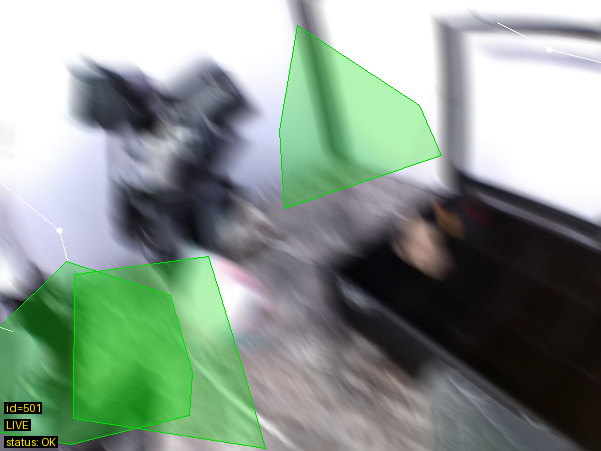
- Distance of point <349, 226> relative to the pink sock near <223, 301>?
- 42.5 cm
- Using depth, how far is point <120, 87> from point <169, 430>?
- 36.0 cm
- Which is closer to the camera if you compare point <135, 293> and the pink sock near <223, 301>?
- The pink sock near <223, 301>
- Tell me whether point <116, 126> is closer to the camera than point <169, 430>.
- Yes
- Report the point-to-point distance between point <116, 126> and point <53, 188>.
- 45.1 cm
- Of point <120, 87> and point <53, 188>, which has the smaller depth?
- Point <120, 87>
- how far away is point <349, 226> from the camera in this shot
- 56.3 cm
